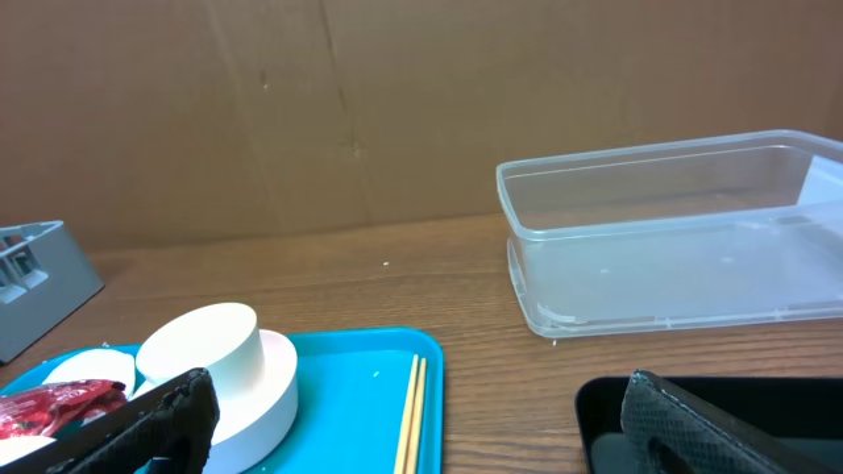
[request] in this photo, which way does the teal tray at <352, 374> have to slide to end up at the black tray at <792, 407>: right or left? Answer in JSON.
[reply] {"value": "right"}
[request] Imagine the robot picked up the black tray at <792, 407> and placed it at the teal tray at <352, 374>. Would it have moved the object closer to the camera or farther from the camera? Answer in JSON.
[reply] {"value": "farther"}
